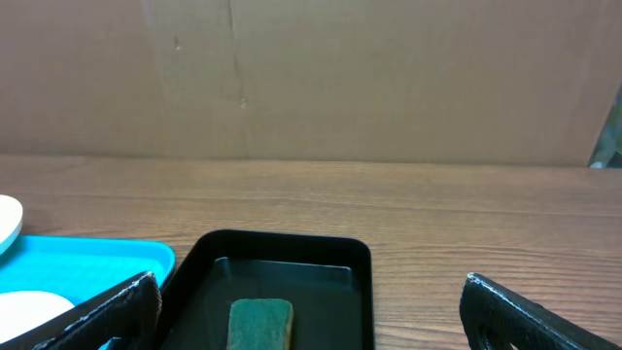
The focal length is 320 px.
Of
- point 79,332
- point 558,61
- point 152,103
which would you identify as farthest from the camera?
point 152,103

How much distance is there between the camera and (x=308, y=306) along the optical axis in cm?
30.6

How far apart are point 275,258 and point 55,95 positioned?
0.598 meters

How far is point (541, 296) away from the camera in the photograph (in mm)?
317

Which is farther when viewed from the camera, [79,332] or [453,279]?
[453,279]

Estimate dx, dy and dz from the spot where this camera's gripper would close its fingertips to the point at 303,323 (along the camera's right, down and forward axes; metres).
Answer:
(-0.004, 0.103, 0.195)

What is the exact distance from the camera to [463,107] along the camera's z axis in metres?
0.561

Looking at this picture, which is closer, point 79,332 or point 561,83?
point 79,332

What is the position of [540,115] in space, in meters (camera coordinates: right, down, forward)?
(0.413, -0.104, 0.555)

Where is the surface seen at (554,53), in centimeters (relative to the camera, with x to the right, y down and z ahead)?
(40.1, -19.5, 50.8)

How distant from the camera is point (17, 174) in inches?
23.98

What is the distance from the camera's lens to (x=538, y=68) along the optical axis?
0.520 m

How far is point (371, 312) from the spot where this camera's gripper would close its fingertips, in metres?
0.194

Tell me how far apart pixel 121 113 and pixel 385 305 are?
1.997 feet

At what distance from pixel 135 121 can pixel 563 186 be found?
0.795 meters

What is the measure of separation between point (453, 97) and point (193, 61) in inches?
18.40

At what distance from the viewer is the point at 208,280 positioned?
13.40 inches

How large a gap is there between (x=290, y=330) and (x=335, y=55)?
439 millimetres

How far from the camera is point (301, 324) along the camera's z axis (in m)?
0.289

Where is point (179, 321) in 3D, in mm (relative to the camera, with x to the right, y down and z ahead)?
(-120, 138, 292)

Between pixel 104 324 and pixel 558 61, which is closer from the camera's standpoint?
pixel 104 324

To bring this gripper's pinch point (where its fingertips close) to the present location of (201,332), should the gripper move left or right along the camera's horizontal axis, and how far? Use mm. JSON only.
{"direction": "left", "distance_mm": 96}

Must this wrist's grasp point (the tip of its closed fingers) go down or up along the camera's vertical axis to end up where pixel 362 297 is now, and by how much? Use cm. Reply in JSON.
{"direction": "down", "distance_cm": 8.8}

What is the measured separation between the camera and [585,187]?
0.520 metres

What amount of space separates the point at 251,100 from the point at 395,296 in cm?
42.3

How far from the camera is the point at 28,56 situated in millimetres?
596

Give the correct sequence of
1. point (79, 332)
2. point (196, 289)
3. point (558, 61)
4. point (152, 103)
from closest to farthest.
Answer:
point (79, 332)
point (196, 289)
point (558, 61)
point (152, 103)
